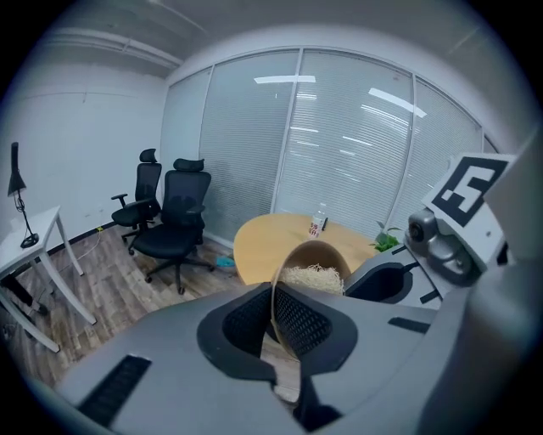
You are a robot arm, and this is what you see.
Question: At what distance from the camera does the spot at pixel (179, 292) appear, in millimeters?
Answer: 910 mm

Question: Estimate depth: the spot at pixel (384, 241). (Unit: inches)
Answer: 19.8 in

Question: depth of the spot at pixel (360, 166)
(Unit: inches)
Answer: 35.5 in

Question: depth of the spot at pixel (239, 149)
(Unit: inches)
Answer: 48.4 in

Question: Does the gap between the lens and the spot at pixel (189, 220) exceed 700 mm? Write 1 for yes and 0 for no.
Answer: 1

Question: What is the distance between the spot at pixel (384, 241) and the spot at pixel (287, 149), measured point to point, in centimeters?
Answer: 102.0 cm

